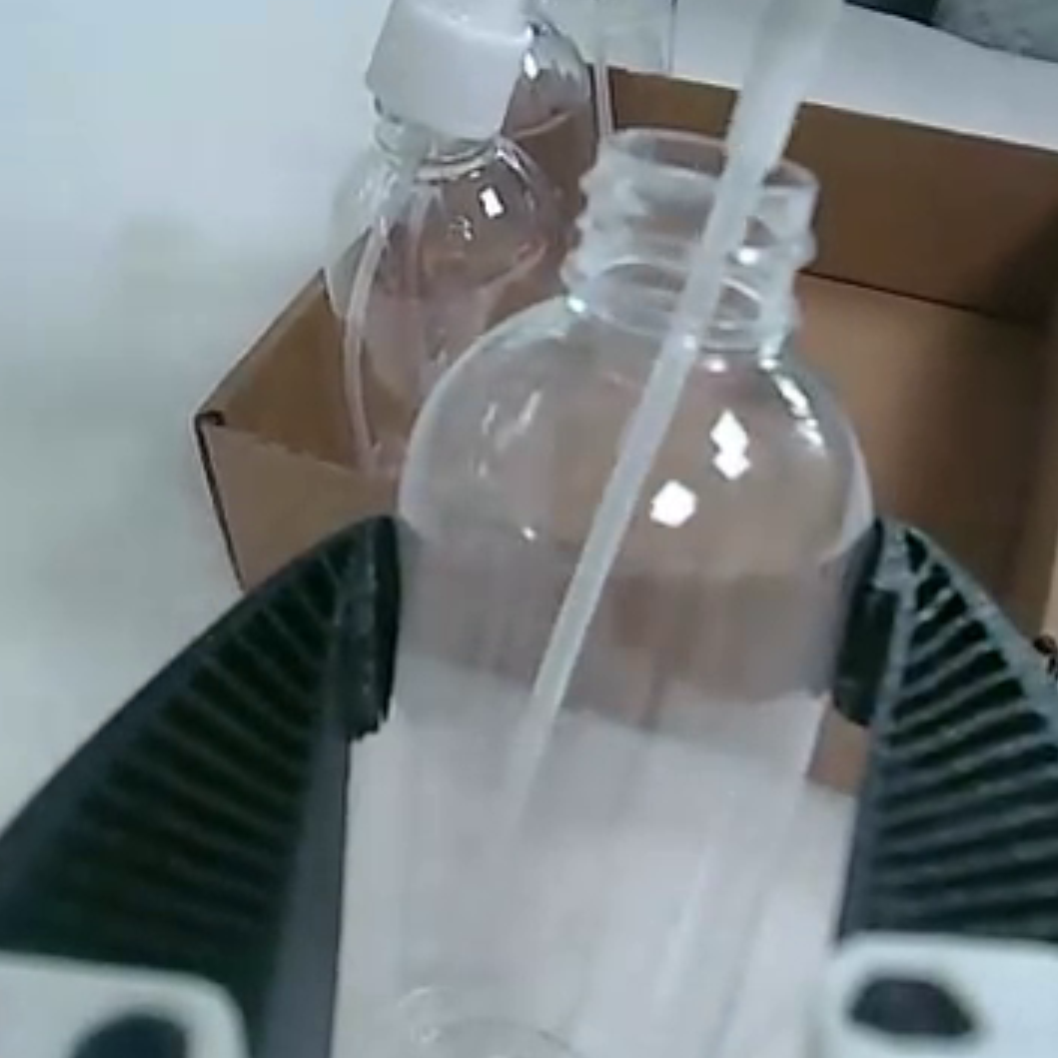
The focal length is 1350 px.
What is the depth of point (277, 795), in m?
0.10
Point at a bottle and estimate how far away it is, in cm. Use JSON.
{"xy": [537, 849], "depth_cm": 13.6}
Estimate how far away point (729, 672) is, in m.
0.12
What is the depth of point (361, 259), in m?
0.21
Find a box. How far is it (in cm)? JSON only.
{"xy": [963, 280], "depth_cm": 34.5}
